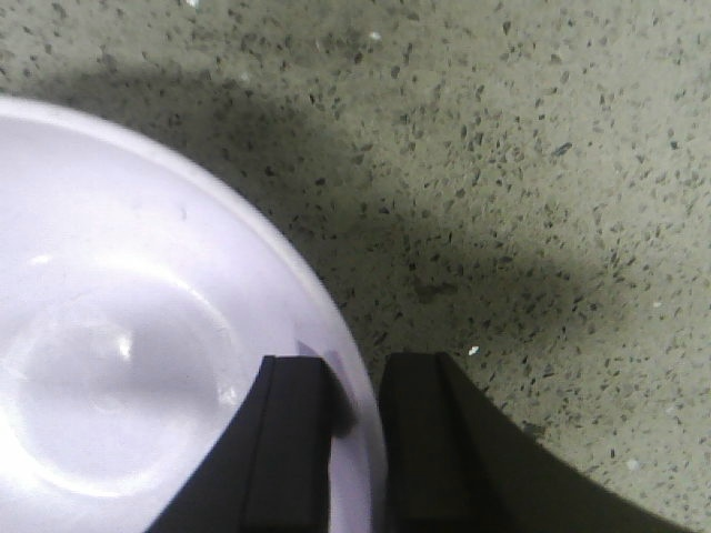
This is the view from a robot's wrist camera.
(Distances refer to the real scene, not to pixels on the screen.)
line length pixel (70, 428) to pixel (621, 470):
169 mm
camera-to-pixel (439, 305) distance:
165 mm
pixel (597, 493) depth:
68 mm
pixel (468, 221) distance from pixel (597, 493):
102 mm
pixel (480, 169) z-depth:
161 mm
pixel (468, 221) distance from lens:
163 mm
direct distance pixel (481, 122)–pixel (439, 305):
55 mm
